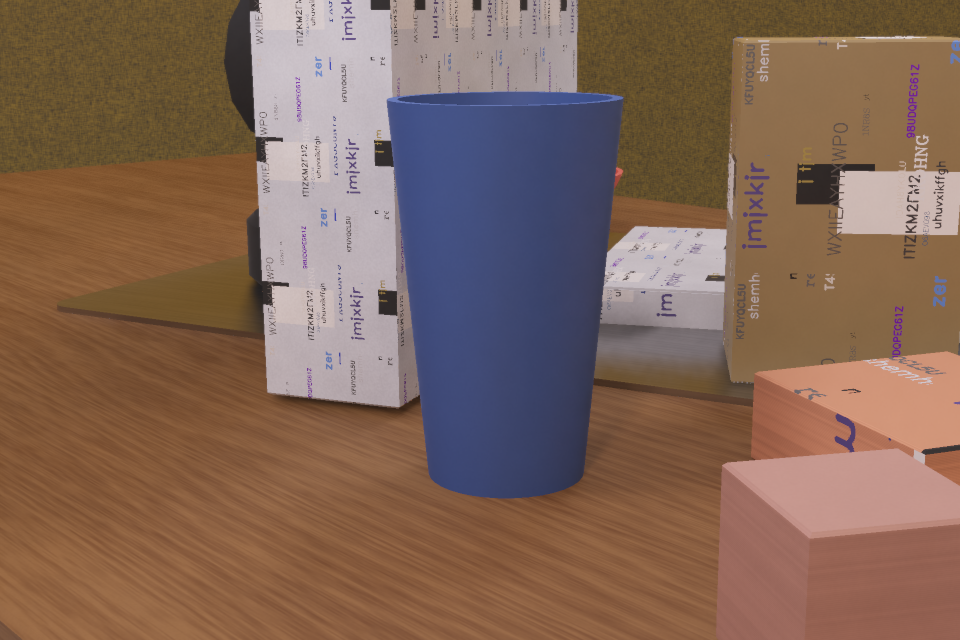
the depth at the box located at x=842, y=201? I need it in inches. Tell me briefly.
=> The depth is 18.0 inches.
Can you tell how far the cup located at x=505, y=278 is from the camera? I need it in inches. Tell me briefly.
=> About 13.9 inches from the camera.
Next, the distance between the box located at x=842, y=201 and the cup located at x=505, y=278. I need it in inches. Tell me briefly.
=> ~6.4 inches
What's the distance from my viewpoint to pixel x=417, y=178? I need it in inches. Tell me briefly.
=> Somewhere near 14.0 inches.
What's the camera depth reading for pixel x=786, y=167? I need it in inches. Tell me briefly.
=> The depth is 18.0 inches.
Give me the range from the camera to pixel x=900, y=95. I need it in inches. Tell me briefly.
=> I'd estimate 17.6 inches.
